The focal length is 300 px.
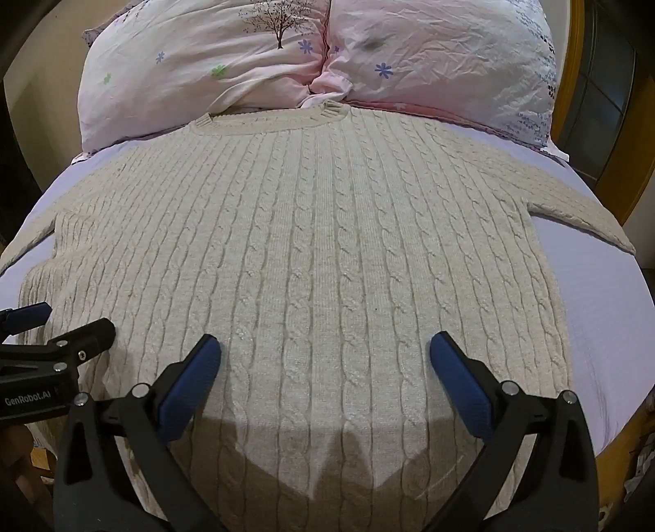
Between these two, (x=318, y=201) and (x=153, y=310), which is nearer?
(x=153, y=310)

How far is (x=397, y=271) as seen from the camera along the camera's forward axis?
0.132 m

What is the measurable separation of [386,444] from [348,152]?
0.203 m

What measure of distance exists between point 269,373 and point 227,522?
0.061 m

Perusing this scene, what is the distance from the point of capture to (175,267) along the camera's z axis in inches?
5.14

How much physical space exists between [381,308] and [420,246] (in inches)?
1.65

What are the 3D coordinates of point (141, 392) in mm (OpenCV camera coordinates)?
(-52, 30, 63)

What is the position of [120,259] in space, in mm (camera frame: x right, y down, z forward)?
(-120, -14, 134)

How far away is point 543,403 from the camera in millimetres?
61

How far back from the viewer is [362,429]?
92 millimetres

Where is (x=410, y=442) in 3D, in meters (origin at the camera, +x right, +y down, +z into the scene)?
(0.028, 0.056, 0.088)

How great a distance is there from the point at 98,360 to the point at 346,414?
11.2 cm

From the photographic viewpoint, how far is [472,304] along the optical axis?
121mm

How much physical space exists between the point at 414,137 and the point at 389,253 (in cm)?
17.4

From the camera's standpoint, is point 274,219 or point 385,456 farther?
point 274,219

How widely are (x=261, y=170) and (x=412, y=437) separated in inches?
6.88

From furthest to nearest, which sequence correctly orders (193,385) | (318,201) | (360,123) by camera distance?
1. (360,123)
2. (318,201)
3. (193,385)

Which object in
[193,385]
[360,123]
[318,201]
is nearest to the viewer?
[193,385]

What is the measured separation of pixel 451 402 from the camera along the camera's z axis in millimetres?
96

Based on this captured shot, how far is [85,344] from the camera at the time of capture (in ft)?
0.280

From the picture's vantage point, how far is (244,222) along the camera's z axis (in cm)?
15.5

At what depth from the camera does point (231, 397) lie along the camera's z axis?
97 mm
